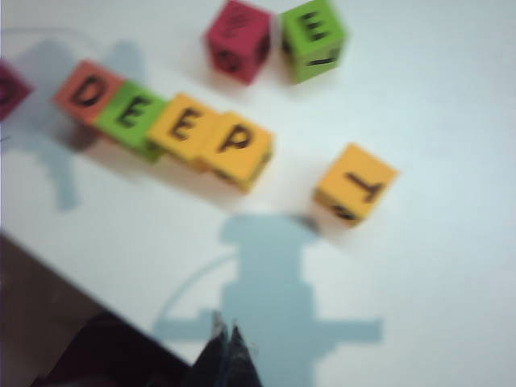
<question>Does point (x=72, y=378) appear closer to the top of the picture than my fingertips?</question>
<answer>no</answer>
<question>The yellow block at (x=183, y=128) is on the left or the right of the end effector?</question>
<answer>left</answer>
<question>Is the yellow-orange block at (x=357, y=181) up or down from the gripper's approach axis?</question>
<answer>down</answer>
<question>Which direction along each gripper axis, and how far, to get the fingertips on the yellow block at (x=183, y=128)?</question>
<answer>left by 6.8 cm, then down by 4.2 cm, then forward by 24.7 cm</answer>
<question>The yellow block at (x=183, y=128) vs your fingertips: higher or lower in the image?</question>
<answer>higher</answer>
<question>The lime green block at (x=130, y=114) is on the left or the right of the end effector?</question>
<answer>left</answer>
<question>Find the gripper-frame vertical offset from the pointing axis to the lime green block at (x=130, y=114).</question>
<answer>down by 3.4 cm</answer>
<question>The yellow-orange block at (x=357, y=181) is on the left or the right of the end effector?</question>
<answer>right</answer>
